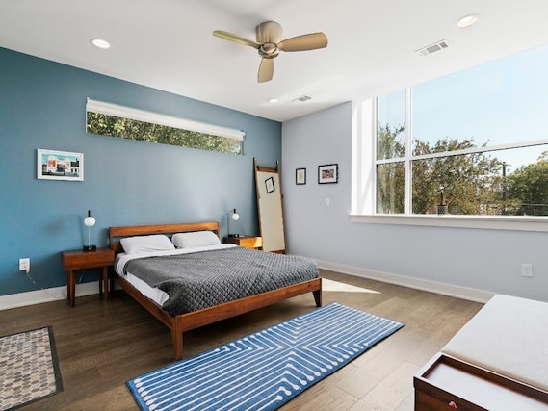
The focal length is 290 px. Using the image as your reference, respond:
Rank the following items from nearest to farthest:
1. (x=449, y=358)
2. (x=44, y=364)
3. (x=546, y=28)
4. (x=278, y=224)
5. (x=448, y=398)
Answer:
(x=448, y=398), (x=449, y=358), (x=44, y=364), (x=546, y=28), (x=278, y=224)

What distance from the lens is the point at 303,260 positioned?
10.5 feet

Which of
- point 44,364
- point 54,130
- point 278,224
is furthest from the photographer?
point 278,224

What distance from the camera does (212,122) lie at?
15.3ft

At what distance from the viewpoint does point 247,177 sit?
5.15 metres

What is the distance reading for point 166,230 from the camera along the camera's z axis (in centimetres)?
404

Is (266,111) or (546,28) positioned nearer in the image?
(546,28)

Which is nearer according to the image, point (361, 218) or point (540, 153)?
point (540, 153)

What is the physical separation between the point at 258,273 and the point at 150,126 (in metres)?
2.70

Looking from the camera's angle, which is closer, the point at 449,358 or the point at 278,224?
the point at 449,358

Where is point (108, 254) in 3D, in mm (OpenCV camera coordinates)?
(-1866, 553, 3240)

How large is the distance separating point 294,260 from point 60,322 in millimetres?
2313

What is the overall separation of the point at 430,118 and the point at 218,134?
10.2 feet

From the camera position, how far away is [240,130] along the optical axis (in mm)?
5014

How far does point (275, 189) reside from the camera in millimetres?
5553

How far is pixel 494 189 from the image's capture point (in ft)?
11.4

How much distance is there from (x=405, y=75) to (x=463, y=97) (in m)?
0.79

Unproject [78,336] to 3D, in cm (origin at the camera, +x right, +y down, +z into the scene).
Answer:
(-163, 109, 239)

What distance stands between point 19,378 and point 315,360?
1.90m

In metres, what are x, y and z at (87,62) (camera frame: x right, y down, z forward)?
(-2.12, -1.63, 3.26)

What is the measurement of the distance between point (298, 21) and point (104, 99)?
2570mm

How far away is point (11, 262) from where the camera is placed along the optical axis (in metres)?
3.01

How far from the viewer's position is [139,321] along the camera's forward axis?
2.72m
